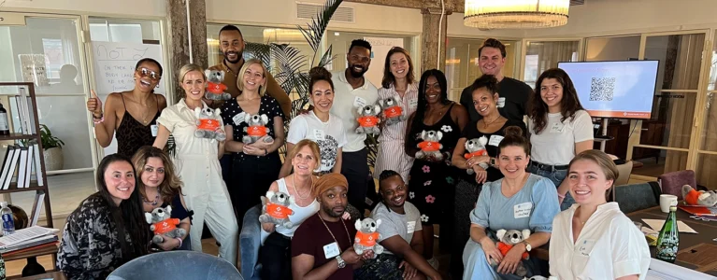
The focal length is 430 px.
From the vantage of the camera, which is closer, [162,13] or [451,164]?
[451,164]

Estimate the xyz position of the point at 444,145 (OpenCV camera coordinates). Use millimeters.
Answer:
(603, 36, 3043)

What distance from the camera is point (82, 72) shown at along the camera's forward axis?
416 cm

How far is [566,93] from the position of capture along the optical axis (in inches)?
105

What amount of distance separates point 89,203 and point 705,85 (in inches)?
272

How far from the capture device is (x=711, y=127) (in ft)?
18.9

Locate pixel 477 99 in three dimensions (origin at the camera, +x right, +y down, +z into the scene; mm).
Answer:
(761, -261, 2785)

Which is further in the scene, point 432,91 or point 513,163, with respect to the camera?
point 432,91

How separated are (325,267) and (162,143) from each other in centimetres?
124

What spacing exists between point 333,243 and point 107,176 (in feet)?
3.83

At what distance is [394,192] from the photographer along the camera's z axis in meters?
2.72

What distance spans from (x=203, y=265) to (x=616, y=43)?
23.3 ft

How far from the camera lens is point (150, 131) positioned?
9.23 feet

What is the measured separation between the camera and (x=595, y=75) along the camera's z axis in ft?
20.0

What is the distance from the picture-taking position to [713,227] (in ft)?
8.23

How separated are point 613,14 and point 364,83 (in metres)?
4.98

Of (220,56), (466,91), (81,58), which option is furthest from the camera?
(220,56)

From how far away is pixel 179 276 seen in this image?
186 cm

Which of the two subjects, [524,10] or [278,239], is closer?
[278,239]

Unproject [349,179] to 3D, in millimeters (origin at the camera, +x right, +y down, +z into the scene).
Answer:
(-69, 293, 3203)

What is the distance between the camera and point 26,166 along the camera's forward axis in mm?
2898

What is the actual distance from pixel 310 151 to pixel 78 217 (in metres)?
1.18

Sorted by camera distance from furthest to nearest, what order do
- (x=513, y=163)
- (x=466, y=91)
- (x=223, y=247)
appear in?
(x=466, y=91) → (x=223, y=247) → (x=513, y=163)
